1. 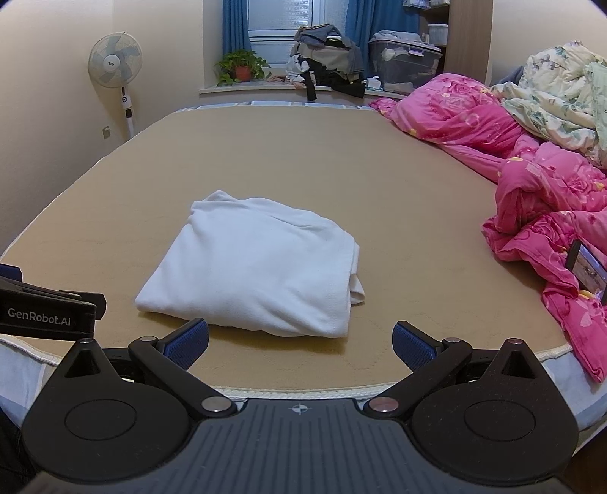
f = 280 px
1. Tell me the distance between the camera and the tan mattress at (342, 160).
0.8 m
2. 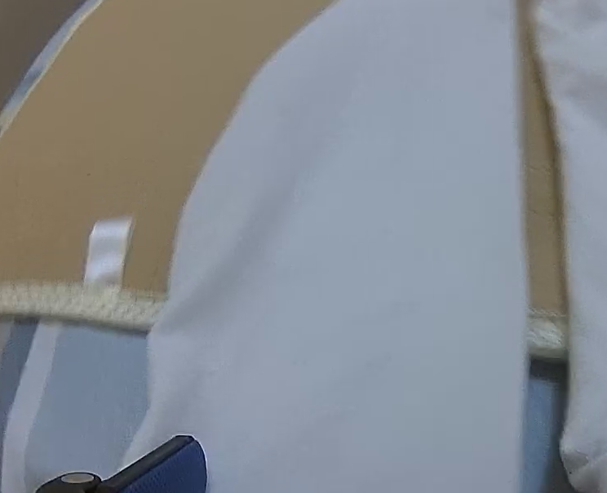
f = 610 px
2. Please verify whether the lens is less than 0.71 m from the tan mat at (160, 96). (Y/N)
Y
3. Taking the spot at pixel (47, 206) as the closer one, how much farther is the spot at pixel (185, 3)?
0.1 m
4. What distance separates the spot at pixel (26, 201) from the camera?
0.3 m
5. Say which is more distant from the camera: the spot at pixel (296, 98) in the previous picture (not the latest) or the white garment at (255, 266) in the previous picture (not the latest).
The spot at pixel (296, 98) in the previous picture (not the latest)
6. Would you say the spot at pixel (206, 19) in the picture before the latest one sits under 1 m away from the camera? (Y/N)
N
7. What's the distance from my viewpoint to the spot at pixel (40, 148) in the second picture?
0.3 m
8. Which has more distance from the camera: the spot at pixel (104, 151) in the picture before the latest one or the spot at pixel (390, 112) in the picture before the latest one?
The spot at pixel (104, 151) in the picture before the latest one
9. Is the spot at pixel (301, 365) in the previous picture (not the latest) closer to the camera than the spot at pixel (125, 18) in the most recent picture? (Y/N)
Y
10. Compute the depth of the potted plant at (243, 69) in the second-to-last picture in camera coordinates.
2.0 m
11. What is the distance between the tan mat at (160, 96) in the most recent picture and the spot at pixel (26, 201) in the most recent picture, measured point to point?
0.1 m
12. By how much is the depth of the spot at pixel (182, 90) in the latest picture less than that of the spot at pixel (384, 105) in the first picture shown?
1.1 m
